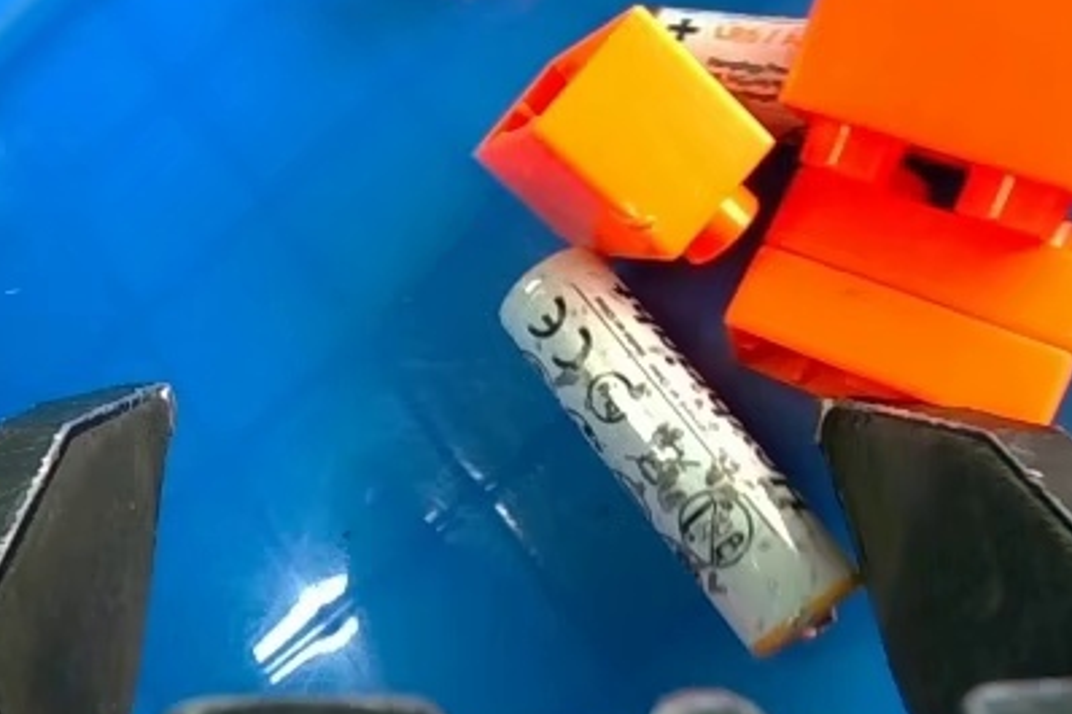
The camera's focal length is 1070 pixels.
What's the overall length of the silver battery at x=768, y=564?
~5.2 centimeters
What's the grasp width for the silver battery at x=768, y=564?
~1.4 centimeters
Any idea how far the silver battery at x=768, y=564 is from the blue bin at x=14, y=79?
~15.6 centimeters
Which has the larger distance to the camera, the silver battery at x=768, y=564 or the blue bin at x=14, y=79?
The blue bin
